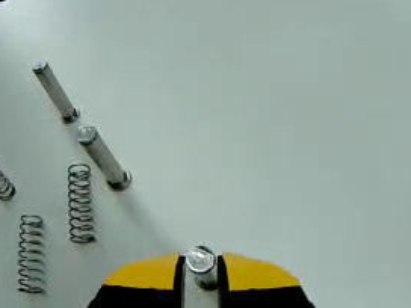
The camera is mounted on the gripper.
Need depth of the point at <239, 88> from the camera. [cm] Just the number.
23.9
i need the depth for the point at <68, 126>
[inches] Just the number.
9.3
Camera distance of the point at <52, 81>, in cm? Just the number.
19.8
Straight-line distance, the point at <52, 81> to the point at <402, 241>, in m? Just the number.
0.255
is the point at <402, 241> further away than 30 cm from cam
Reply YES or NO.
NO.
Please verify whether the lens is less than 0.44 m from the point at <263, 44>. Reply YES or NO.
YES.
